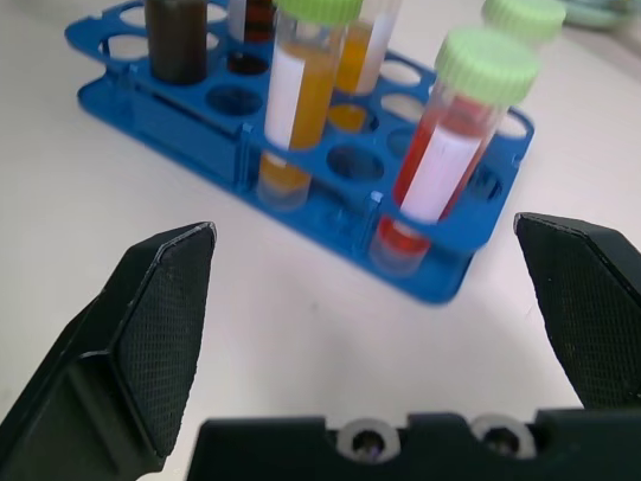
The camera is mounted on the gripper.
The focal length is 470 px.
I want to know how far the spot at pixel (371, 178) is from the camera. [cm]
Roughly 23 centimetres
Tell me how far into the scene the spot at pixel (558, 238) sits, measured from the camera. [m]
Roughly 0.08 metres
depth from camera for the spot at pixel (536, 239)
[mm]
Roughly 94 millimetres
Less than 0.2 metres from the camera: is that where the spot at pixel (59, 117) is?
No
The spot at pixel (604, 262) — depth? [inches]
Roughly 3 inches
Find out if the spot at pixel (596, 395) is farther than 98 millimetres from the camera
No
